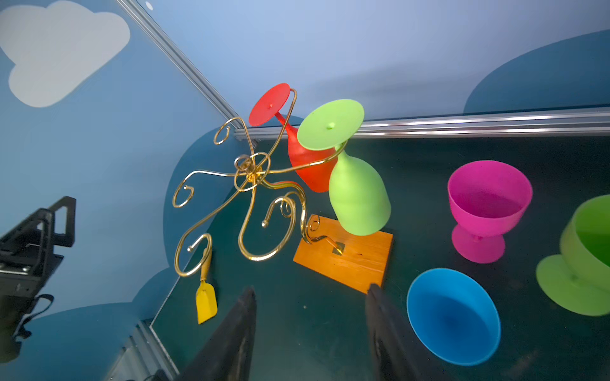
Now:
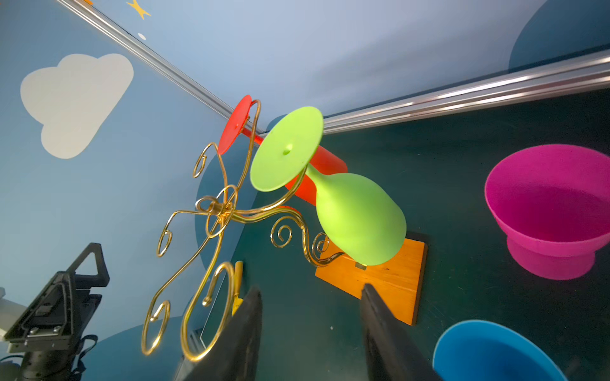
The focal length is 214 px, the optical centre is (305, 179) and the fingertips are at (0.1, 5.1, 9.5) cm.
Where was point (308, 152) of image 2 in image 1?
[351, 129]
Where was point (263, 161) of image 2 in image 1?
[309, 131]
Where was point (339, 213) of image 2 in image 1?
[351, 184]
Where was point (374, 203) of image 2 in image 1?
[375, 182]
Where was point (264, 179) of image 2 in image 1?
[312, 142]
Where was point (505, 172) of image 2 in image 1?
[462, 174]
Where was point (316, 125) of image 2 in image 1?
[358, 112]
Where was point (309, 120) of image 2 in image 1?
[351, 108]
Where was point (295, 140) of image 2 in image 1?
[337, 121]
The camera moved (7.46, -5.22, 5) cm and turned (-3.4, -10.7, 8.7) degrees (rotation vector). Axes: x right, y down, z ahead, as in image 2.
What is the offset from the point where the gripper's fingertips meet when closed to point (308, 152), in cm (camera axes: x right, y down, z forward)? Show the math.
In image 1: (351, 129)
Lens distortion: small
Without the rotation = (351, 129) rotated by (3.4, 10.7, -8.7) degrees = (386, 102)
Disparity in x = 386 - 308 = 78 px
Pixels from centre = 386 - 305 = 81 px
Depth = (focal length × move right - pixels from centre × move ahead) / disparity = (214 × 7.46 - 81 × 5) / 78 = (1596.44 - 405) / 78 = 1191.44 / 78 = 15.3 cm
Right of the camera = (x - centre x) × depth / focal length = (308 - 305) × 15.3 / 214 = 0.2 cm
Down from the camera = (y - centre y) × depth / focal length = (152 - 179) × 15.3 / 214 = -1.9 cm
Offset = (right, down, depth) - fingertips = (0.2, -1.9, 15.3) - (0.1, 5.1, 9.5) = (0.1, -7.0, 5.8) cm
Between the fingers? no
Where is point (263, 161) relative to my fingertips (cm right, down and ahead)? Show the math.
In image 1: (309, 131)
Lens distortion: small
Without the rotation = (309, 131) rotated by (3.4, 10.7, -8.7) degrees = (341, 113)
Disparity in x = 341 - 263 = 78 px
Pixels from centre = 341 - 305 = 36 px
Depth = (focal length × move right - pixels from centre × move ahead) / disparity = (214 × 7.46 - 36 × 5) / 78 = (1596.44 - 180) / 78 = 1416.44 / 78 = 18.2 cm
Right of the camera = (x - centre x) × depth / focal length = (263 - 305) × 18.2 / 214 = -3.6 cm
Down from the camera = (y - centre y) × depth / focal length = (161 - 179) × 18.2 / 214 = -1.5 cm
Offset = (right, down, depth) - fingertips = (-3.6, -1.5, 18.2) - (0.1, 5.1, 9.5) = (-3.7, -6.6, 8.7) cm
Between the fingers? no
